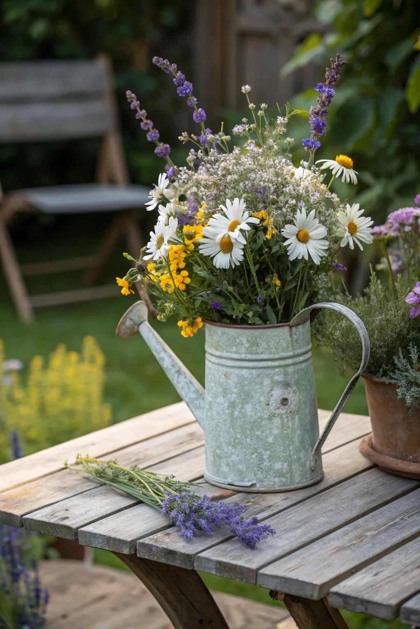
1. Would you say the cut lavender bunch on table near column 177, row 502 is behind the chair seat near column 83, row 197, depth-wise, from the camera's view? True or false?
false
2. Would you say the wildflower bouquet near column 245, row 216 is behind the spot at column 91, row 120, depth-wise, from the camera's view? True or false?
false
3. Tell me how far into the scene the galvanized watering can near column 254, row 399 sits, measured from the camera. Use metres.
about 1.65 metres
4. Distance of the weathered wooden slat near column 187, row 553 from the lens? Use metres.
about 1.51 metres
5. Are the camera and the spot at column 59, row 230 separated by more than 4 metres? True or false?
true
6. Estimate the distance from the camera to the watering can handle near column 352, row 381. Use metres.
about 1.59 metres
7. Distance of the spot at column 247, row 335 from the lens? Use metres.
about 1.64 metres
